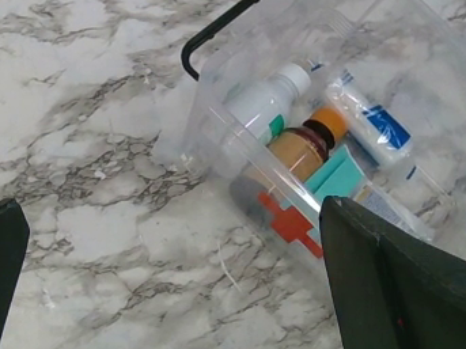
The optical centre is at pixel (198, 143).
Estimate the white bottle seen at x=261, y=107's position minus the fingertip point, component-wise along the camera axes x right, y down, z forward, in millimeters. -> [53, -44, 239]
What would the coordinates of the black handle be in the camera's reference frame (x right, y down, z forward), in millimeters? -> [17, -84, 366]
